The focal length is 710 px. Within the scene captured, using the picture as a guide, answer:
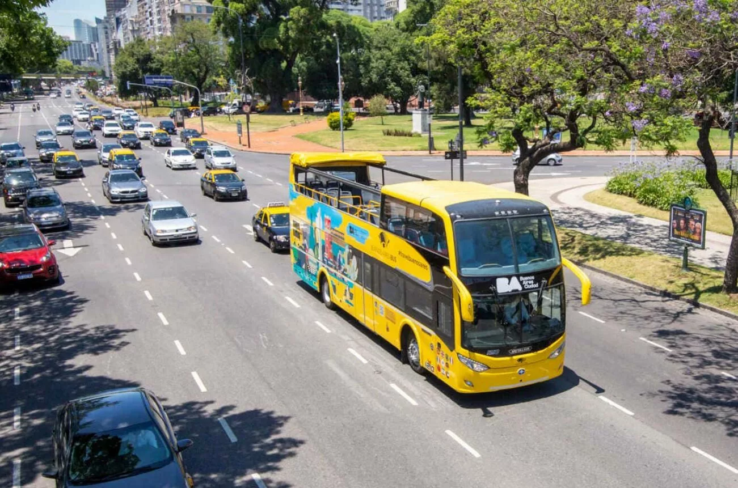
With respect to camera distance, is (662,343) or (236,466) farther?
(662,343)

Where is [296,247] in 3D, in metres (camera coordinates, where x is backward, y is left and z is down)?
(-21.41, 2.19, 0.10)

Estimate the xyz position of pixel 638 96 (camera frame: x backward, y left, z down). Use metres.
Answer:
(-19.84, -7.58, -4.17)

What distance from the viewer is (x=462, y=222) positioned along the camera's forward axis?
1256 centimetres

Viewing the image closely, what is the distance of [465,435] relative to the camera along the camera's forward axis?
11852 mm

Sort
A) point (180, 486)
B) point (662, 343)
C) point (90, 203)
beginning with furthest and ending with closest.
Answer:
1. point (90, 203)
2. point (662, 343)
3. point (180, 486)

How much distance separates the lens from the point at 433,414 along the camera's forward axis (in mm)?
12727

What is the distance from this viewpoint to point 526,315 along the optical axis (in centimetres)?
1252

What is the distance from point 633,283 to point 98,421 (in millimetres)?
16592

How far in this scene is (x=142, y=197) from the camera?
3769cm

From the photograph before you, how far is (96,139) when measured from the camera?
242 feet

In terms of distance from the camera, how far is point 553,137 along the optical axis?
1012 inches

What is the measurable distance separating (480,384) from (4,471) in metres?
7.90

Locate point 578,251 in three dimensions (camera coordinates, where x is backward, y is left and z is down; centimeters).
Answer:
(-2506, -744, 26)

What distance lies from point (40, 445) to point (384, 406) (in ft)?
19.6

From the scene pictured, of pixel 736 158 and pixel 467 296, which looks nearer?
pixel 467 296

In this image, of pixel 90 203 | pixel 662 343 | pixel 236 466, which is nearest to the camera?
pixel 236 466

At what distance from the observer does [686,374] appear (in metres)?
14.4

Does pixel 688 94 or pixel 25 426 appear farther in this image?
pixel 688 94

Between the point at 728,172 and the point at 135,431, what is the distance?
29.8m

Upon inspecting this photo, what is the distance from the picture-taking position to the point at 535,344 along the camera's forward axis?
12672mm

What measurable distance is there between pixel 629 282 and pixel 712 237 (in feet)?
22.5

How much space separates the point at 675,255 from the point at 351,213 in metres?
12.4
